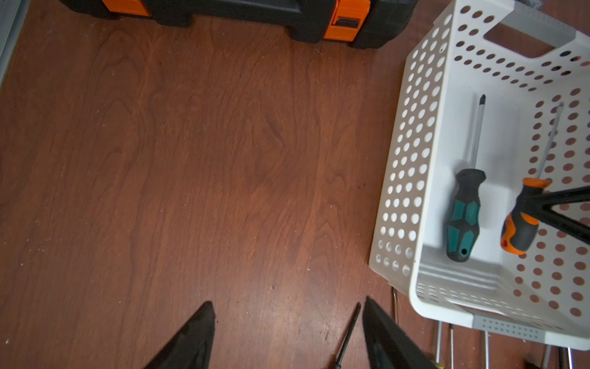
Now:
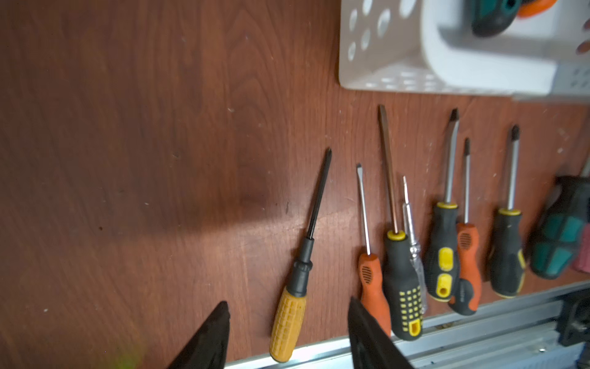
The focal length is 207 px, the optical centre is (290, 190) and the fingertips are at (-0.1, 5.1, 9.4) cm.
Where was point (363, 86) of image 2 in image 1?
[384, 276]
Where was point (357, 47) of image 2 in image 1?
[381, 259]
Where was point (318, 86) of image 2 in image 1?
[358, 265]
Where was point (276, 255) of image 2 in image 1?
out of view
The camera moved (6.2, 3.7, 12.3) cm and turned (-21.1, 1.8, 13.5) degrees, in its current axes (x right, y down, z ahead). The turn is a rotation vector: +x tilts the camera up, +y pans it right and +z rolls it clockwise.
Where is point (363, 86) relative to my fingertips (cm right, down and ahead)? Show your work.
Match in image 1: (384, 276)
Lens distortion: small, but non-square pixels can throw off triangulation
Depth by eye: about 13.2 cm
Right of the camera: about 4.7 cm
Down from the camera: about -6.2 cm
Offset = (right, down, depth) - fingertips = (4.7, -6.2, 13.2) - (-0.1, 5.1, 9.4) = (4.8, -11.3, 3.8) cm
Between the fingers? no
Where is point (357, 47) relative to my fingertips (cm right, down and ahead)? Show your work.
Match in image 1: (381, 259)
Lens distortion: small, but non-square pixels can throw off triangulation
Depth by eye: about 11.3 cm
Right of the camera: about 3.6 cm
Down from the camera: about -7.3 cm
Offset = (right, down, depth) - fingertips = (3.6, -7.3, 11.3) - (-0.1, 5.1, 9.4) = (3.7, -12.4, 1.9) cm
Between the fingers? no
